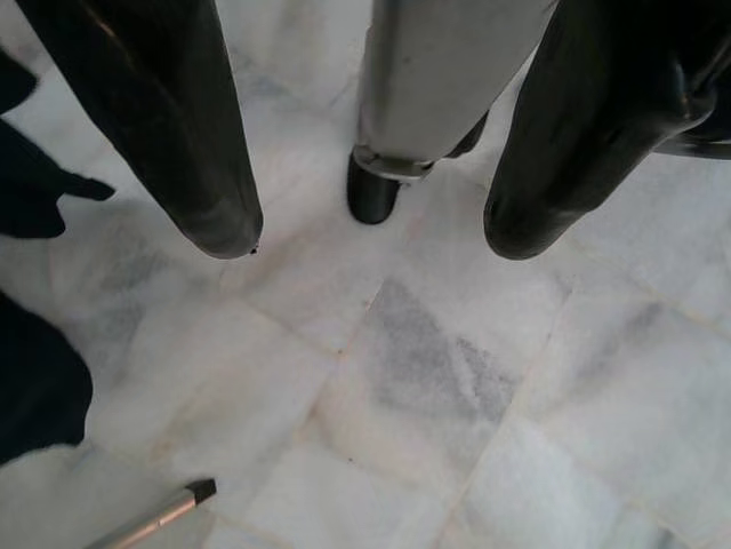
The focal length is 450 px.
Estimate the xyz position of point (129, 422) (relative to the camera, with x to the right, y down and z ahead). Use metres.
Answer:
(-0.322, 0.191, 0.624)

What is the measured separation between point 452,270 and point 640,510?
43.8 centimetres

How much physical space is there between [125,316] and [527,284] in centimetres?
56.8

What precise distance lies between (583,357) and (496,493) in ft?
0.76

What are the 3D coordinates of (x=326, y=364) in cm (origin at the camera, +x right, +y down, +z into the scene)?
(-5.7, 11.4, 64.2)

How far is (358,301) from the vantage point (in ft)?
2.12

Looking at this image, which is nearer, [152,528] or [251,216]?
[251,216]

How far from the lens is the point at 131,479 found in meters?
0.62

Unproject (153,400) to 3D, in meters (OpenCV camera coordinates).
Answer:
(-0.291, 0.162, 0.628)

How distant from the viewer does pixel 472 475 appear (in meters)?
0.65

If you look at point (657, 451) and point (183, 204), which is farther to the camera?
point (657, 451)

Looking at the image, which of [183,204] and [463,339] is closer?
[183,204]

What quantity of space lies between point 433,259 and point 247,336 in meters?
0.28

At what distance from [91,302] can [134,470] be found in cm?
23.6

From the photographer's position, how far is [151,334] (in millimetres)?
631

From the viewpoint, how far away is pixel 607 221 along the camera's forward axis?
2.204ft

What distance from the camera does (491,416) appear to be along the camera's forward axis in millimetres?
664

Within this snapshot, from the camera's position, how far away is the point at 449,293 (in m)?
0.66

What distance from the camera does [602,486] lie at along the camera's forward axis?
65.9cm

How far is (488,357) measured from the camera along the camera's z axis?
667mm

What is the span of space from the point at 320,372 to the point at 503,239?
22.29 inches
